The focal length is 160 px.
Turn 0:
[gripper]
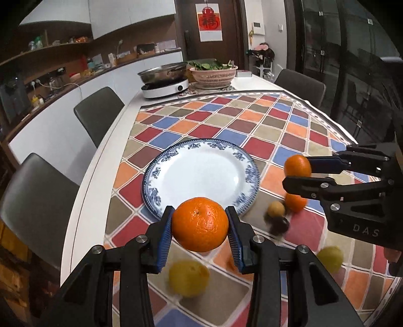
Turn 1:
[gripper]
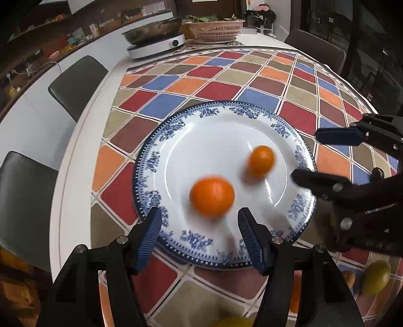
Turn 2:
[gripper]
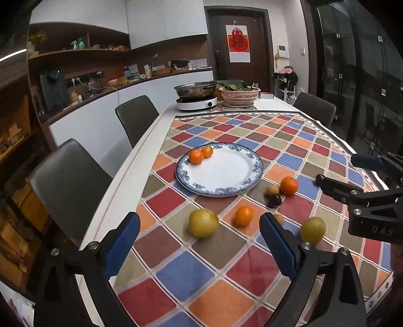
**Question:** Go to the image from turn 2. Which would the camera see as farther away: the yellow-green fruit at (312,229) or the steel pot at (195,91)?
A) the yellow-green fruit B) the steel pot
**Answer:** B)

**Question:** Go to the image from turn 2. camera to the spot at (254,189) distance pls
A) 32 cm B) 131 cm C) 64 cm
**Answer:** A)

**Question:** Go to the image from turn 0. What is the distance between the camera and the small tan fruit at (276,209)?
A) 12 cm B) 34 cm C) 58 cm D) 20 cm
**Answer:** D)

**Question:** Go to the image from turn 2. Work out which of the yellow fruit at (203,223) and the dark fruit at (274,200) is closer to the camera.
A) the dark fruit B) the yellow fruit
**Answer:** B)

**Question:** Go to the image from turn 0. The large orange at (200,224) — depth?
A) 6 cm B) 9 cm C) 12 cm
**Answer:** B)

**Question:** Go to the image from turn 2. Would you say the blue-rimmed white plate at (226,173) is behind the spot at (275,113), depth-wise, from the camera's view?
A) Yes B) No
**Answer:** B)

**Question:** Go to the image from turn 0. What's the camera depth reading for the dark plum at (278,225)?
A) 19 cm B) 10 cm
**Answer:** A)

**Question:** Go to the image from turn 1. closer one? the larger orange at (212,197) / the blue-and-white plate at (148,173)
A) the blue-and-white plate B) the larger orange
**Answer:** B)

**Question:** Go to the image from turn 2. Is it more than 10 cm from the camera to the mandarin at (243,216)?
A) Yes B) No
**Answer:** A)

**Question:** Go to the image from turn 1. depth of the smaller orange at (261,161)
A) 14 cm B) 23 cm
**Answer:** A)

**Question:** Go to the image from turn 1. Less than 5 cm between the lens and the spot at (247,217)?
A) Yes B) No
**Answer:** B)

